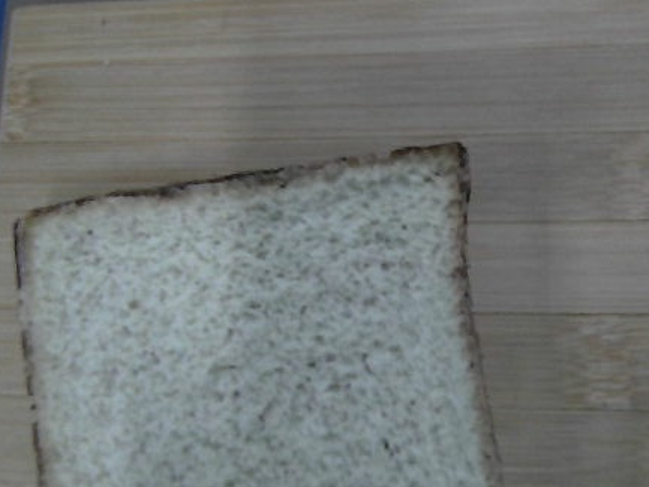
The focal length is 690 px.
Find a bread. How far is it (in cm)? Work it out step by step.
Pixel: (272, 486)
Edge pixels: (37, 443), (484, 395)
Apparent size = sqrt((484 - 37)^2 + (443 - 395)^2) = 450 px
Actual size: about 9.9 cm
Distance from the camera = focal length * actual size / apparent size = 690 * 9.9 / 450 = 15.2 cm
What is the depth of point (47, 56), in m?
0.189
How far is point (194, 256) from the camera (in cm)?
15.6
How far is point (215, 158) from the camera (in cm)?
18.1
